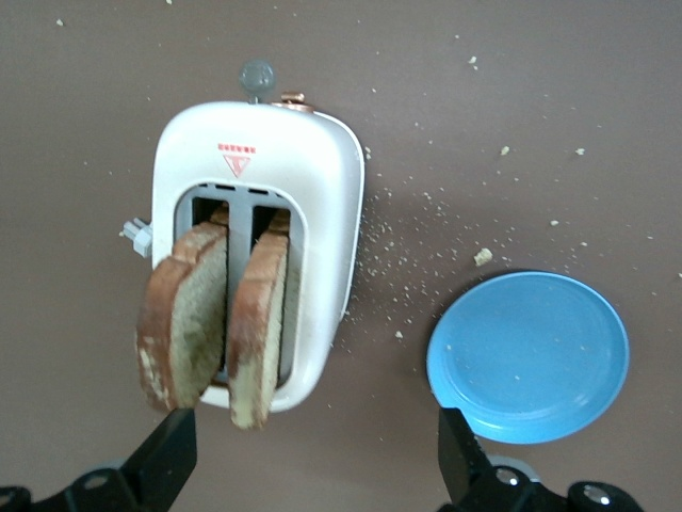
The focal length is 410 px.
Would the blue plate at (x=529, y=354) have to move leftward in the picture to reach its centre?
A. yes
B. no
A
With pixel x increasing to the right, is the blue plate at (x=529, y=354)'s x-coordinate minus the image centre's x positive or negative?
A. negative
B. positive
B
